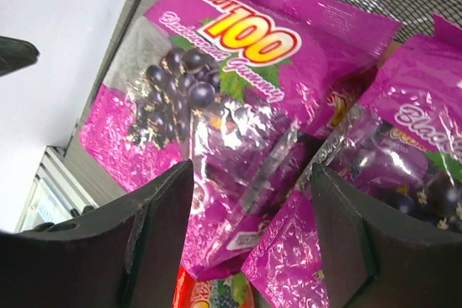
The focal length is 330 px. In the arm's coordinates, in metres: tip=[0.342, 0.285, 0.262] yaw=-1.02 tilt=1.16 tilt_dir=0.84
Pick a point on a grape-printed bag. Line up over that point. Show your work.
Grape-printed bag: at (220, 82)
Spot straight below the gripper: (260, 169)
Offset right in the image ≈ -0.016 m
Offset up in the image ≈ 0.043 m
Image right, in the arm's axes = (cos(yaw), sin(yaw)) = (cos(-1.02), sin(-1.02)) = (0.523, -0.852)
Image up, in the arm's axes = (-sin(yaw), cos(yaw)) = (0.852, 0.523)
Move = offset right × image right + offset up × image up = -0.016 × (0.523, -0.852) + 0.043 × (0.852, 0.523) = (0.028, 0.036) m
Target = tip + move = (0.342, 0.285) + (0.028, 0.036) = (0.370, 0.321) m
Distance to move = √(0.028² + 0.036²) = 0.046 m
Lined up to begin with (within 0.02 m)? 0.046 ≥ 0.02, so no
